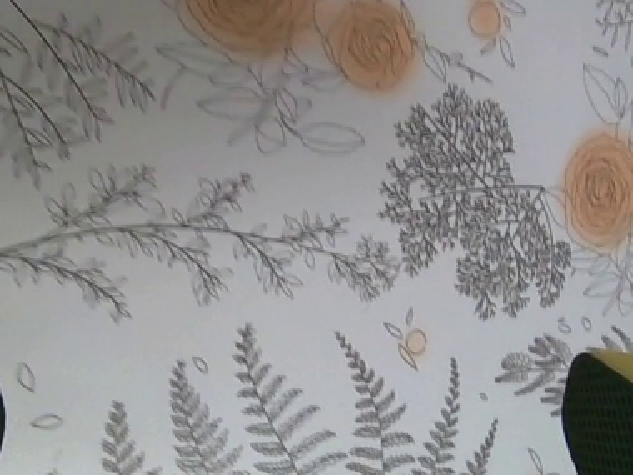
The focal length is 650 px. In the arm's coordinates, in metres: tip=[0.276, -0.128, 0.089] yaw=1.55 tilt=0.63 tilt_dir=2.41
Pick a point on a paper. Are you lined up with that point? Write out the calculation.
Paper: at (272, 97)
Spot straight below the gripper: (148, 288)
Offset right in the image ≈ 0.034 m
Offset up in the image ≈ 0.048 m
Image right, in the arm's axes = (cos(yaw), sin(yaw)) = (cos(1.55), sin(1.55)) = (0.021, 1.000)
Image up, in the arm's axes = (-sin(yaw), cos(yaw)) = (-1.000, 0.021)
Move = offset right · image right + offset up · image up = 0.034 · (0.021, 1.000) + 0.048 · (-1.000, 0.021) = (-0.047, 0.035) m
New position = tip + move = (0.276, -0.128) + (-0.047, 0.035) = (0.229, -0.093) m
Distance to move = √((-0.047)² + 0.035²) = 0.059 m
Lined up (within 0.02 m)? 0.059 ≥ 0.02, so no
